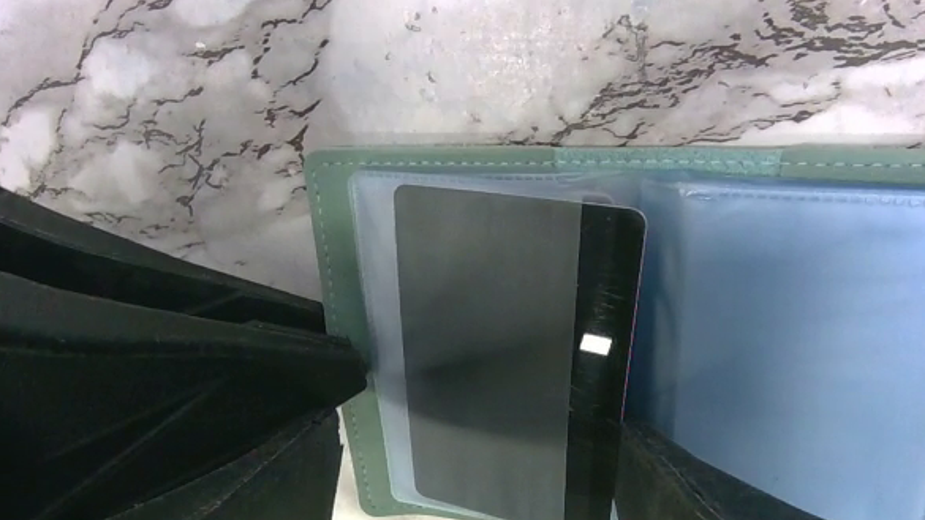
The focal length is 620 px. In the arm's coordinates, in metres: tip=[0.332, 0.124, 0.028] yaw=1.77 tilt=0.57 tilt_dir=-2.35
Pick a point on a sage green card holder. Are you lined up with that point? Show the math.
Sage green card holder: pixel (353, 182)
Spot straight below the gripper: (476, 422)
Error right in the picture: about -0.030 m
Error up in the picture: about 0.055 m
Picture right, in the arm's axes = (cos(yaw), sin(yaw)) = (cos(1.77), sin(1.77)) = (-0.198, 0.980)
Picture up, in the arm's axes = (-sin(yaw), cos(yaw)) = (-0.980, -0.198)
Move = error right * picture right + error up * picture up = -0.030 * (-0.198, 0.980) + 0.055 * (-0.980, -0.198) = (-0.048, -0.040) m
Goal = tip + move = (0.332, 0.124) + (-0.048, -0.040) = (0.284, 0.084) m
Distance to move = sqrt((-0.048)^2 + (-0.040)^2) = 0.062 m
Lined up (within 0.02 m)? 0.062 >= 0.02, so no
